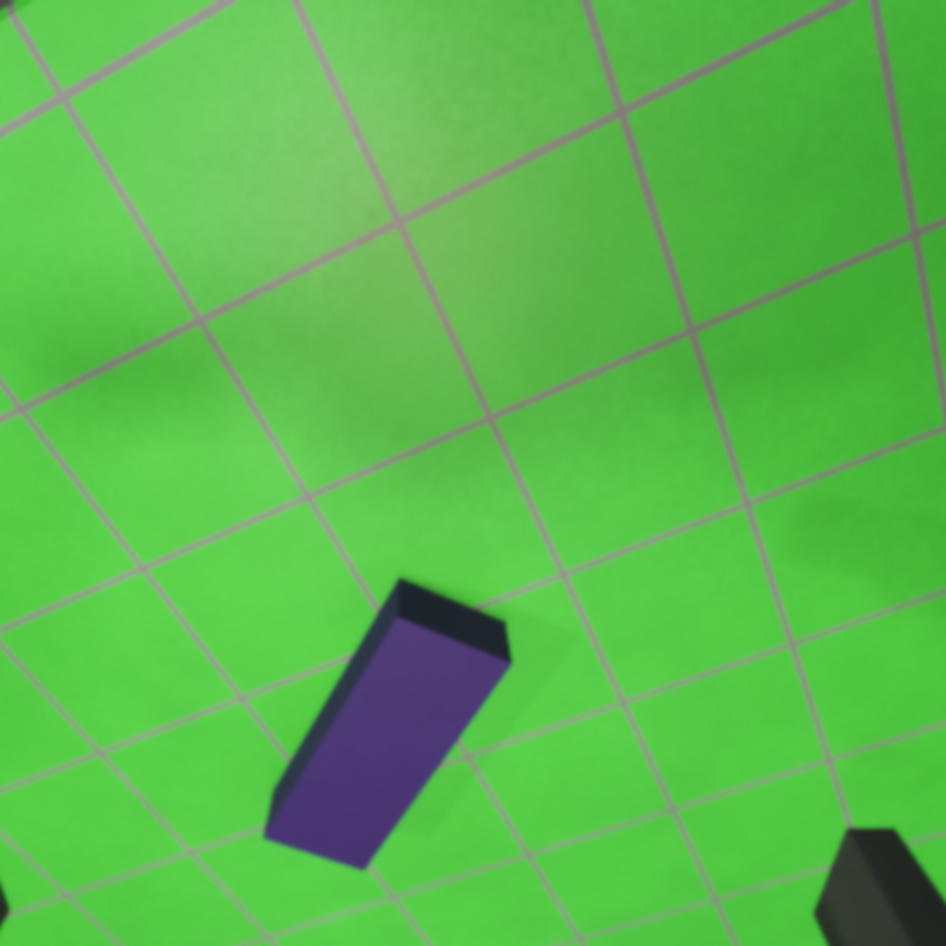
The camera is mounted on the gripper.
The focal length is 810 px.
remaining end effector advance to the block at (388, 726): 10 centimetres
remaining end effector advance to point (255, 615): 12 centimetres
remaining end effector advance to point (867, 532): 12 centimetres
L/R of point (255, 615) w.r.t. gripper: left
the block at (388, 726) lateral offset from jaws: 1 centimetre left
